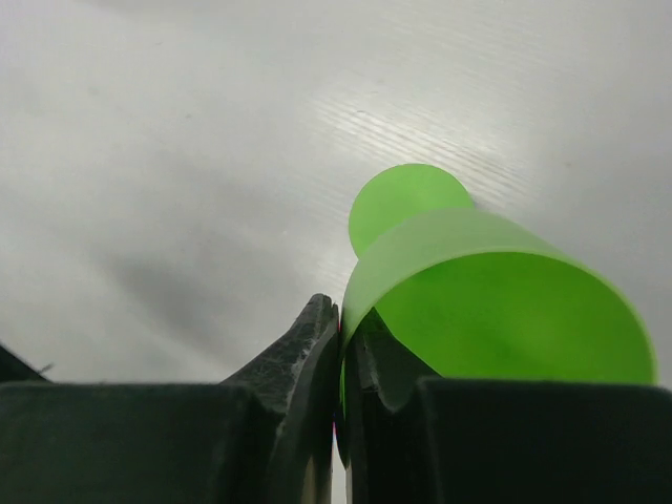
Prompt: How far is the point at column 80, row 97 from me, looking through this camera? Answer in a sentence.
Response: The point at column 80, row 97 is at a depth of 42.9 cm.

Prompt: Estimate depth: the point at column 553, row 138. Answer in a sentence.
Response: Judging by eye, the point at column 553, row 138 is 29.3 cm from the camera.

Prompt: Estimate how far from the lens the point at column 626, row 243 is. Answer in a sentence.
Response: The point at column 626, row 243 sits 28.3 cm from the camera.

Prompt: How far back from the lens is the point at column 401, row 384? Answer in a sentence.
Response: The point at column 401, row 384 lies at roughly 7.6 cm from the camera.

